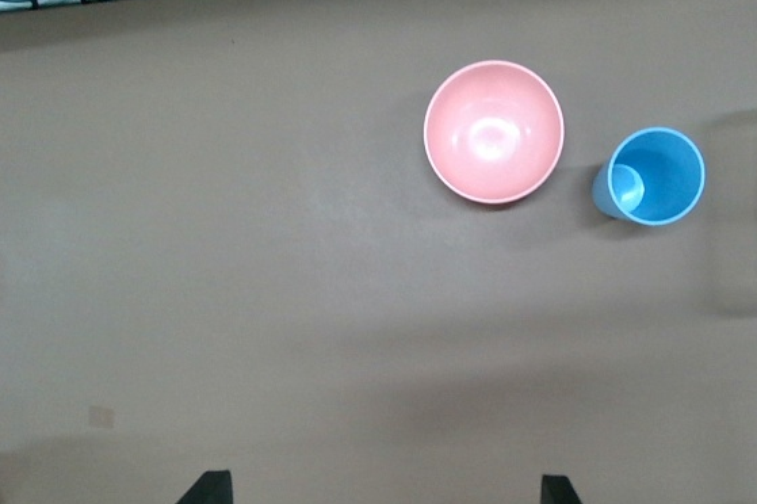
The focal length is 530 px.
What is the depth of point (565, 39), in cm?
54.8
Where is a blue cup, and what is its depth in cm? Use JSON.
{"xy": [649, 183], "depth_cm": 53.7}
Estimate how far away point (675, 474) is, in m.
0.58
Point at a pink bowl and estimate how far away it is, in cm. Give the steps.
Position in the image: (493, 133)
Edge pixels: (494, 61), (494, 202)
Apparent size = 202 - 61 = 141 px
True size ≈ 13.5 cm
Depth = focal length × true size / apparent size = 530 × 13.5 / 141 = 50.7 cm
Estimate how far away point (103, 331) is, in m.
0.60
